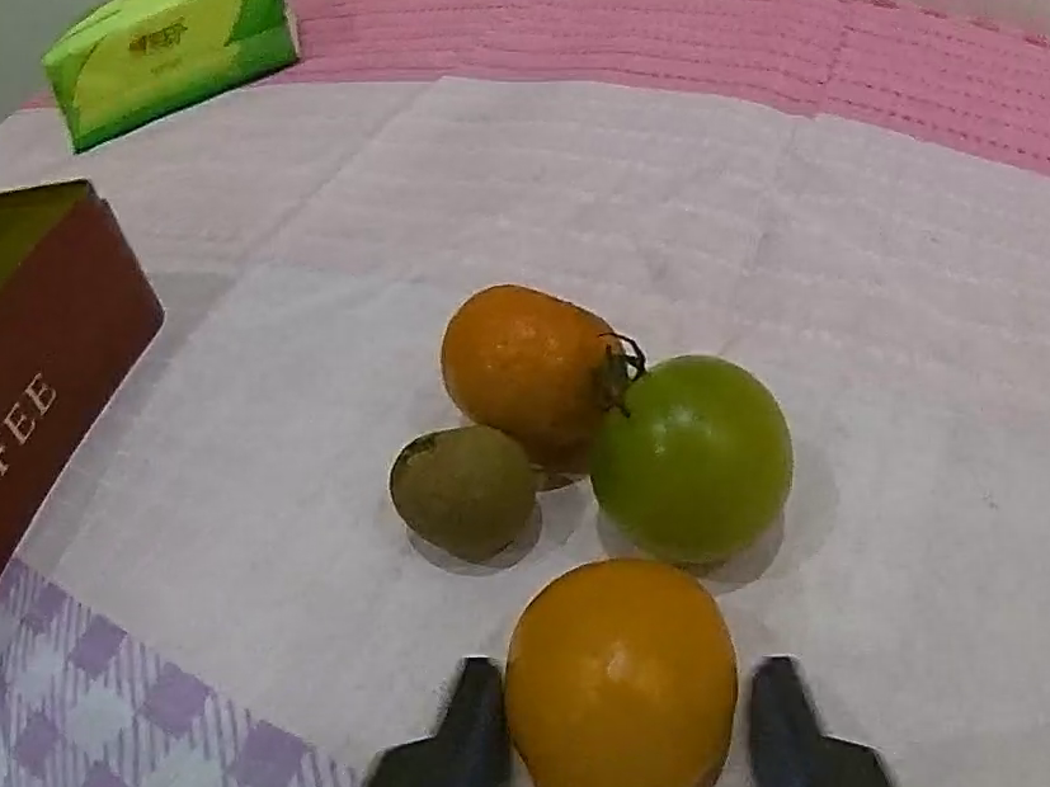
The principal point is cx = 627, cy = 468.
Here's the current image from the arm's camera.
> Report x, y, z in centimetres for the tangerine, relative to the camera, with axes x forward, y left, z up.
(13.8, 1.8, 2.0)
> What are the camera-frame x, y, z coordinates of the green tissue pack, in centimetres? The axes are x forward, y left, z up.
(29.0, 22.0, 21.4)
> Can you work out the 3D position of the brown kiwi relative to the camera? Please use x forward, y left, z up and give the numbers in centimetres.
(13.3, 2.8, -0.2)
